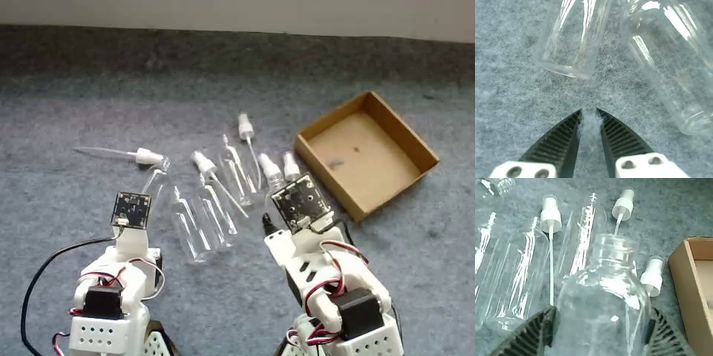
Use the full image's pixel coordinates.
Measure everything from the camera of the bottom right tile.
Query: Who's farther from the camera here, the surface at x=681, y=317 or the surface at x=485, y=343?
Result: the surface at x=681, y=317
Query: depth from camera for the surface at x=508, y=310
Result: ~229 mm
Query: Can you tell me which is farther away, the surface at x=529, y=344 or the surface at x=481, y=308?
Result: the surface at x=481, y=308
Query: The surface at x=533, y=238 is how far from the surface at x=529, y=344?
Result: ~185 mm
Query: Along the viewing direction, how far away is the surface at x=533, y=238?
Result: ~267 mm
